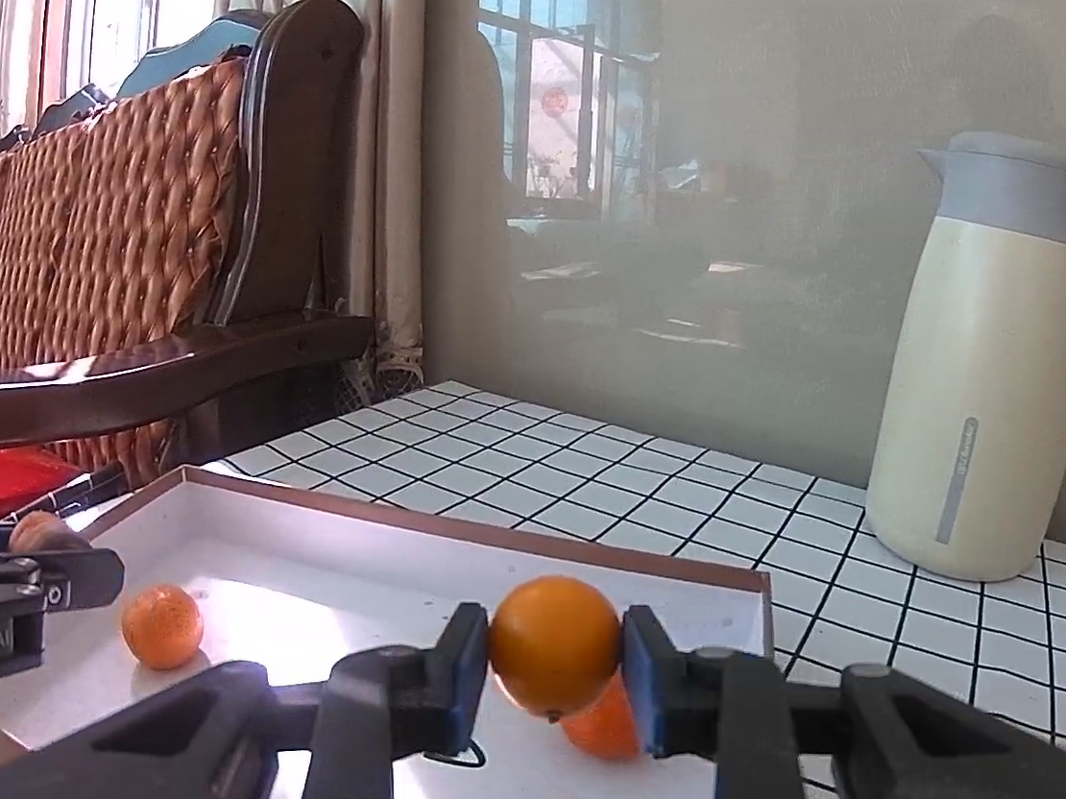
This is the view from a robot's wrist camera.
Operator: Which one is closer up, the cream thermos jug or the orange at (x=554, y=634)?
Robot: orange
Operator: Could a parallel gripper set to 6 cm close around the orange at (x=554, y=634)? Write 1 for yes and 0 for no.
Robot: 1
